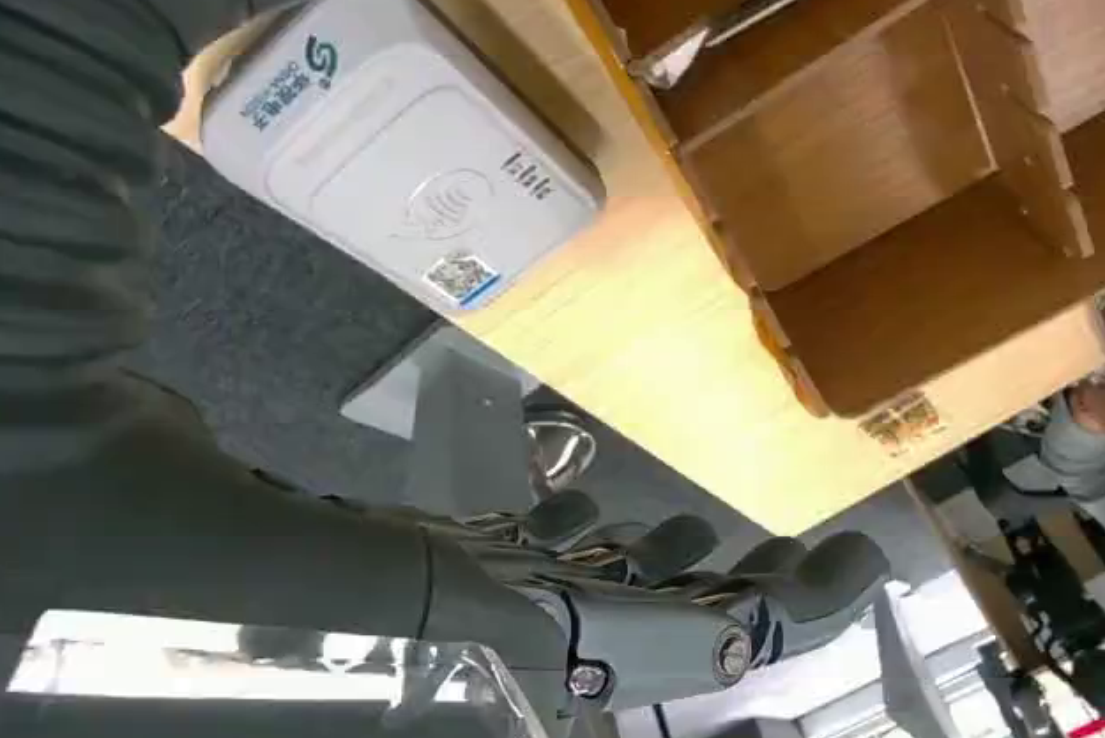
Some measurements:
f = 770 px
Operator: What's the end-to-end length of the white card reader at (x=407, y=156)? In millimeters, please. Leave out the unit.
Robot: 121
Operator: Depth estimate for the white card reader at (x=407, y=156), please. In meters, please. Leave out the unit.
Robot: 0.262
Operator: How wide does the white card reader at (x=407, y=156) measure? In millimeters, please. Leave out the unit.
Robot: 84
